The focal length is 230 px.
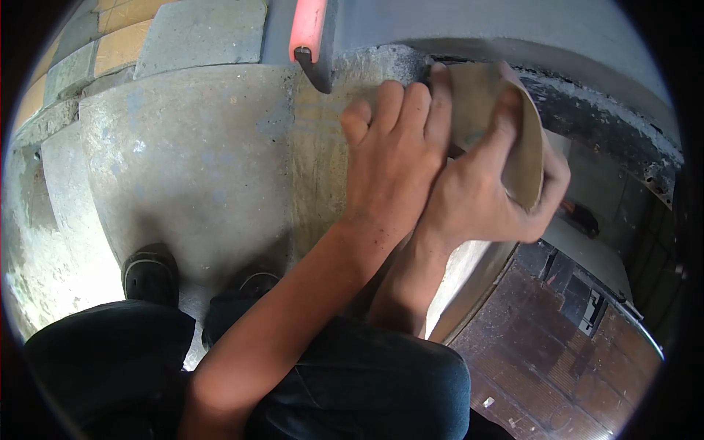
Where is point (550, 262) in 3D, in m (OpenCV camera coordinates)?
(0.681, 0.138, 0.510)

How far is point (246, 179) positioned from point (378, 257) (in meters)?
0.242

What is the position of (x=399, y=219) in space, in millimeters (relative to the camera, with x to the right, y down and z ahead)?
(41, -2, 170)

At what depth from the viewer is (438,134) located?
5.44 inches

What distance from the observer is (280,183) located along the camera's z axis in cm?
35.1

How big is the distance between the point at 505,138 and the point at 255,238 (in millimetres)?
379

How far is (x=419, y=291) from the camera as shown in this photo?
20.1 cm

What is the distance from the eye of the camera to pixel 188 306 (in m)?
0.350

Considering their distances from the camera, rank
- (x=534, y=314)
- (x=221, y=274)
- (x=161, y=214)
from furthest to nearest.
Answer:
(x=534, y=314) > (x=221, y=274) > (x=161, y=214)

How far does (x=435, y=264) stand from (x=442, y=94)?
5.41 inches

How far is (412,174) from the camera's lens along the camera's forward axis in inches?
5.69

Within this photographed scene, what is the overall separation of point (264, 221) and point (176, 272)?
7.39 inches

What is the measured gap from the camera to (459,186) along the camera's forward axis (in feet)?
0.408

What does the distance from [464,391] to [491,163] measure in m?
0.163

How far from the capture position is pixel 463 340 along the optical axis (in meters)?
0.542

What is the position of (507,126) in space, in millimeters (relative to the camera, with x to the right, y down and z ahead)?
(94, -55, 98)

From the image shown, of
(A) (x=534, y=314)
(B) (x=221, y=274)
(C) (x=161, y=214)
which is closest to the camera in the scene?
(C) (x=161, y=214)

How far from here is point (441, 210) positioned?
0.474 ft

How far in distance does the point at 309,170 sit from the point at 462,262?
352 millimetres

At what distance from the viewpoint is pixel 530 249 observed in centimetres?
57.4

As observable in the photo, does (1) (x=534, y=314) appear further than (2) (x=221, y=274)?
Yes
